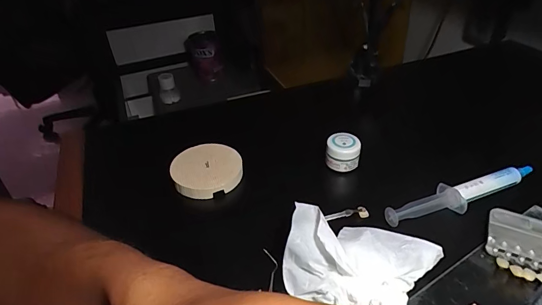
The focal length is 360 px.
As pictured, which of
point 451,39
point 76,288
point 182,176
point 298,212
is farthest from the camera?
point 451,39

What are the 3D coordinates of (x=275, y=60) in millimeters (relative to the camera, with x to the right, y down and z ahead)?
(13, -252, 995)

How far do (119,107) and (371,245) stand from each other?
1100 mm

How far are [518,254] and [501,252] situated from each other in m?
0.011

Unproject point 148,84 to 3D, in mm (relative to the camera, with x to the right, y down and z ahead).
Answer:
(-379, -211, 1127)

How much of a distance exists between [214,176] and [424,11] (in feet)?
1.970

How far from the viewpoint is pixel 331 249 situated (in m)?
0.242

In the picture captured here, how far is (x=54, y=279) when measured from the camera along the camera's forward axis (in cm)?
18.2

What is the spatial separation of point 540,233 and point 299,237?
0.189 metres

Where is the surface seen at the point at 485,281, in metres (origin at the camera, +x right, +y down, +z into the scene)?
(0.153, 0.093, 0.261)

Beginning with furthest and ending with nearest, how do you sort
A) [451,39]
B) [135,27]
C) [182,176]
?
[135,27]
[451,39]
[182,176]

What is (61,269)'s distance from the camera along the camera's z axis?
0.594 feet

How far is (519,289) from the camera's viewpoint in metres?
0.257

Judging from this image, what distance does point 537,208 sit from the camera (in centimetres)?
30.8

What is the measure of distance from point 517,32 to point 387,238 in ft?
1.757

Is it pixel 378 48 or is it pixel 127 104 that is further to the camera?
pixel 127 104

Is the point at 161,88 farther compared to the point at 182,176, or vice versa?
the point at 161,88

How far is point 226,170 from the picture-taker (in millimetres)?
349

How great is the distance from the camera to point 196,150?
0.377 metres

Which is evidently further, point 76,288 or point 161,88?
point 161,88

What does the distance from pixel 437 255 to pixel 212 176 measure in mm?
200

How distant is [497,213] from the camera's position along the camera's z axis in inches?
11.66

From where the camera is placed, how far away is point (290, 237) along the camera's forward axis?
0.251m
